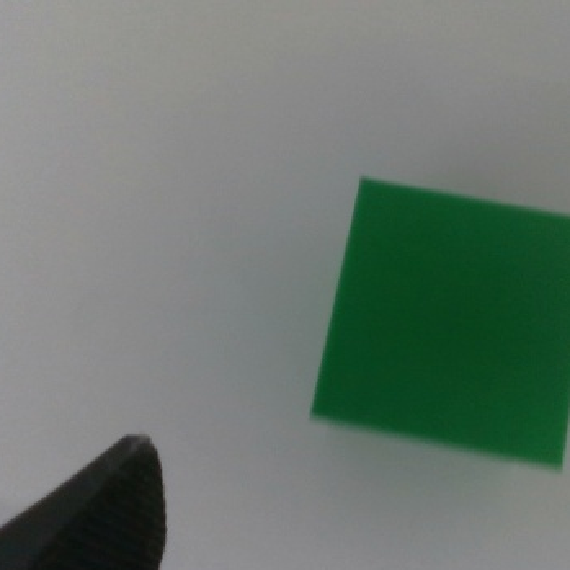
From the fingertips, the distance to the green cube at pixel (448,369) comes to 2 inches.
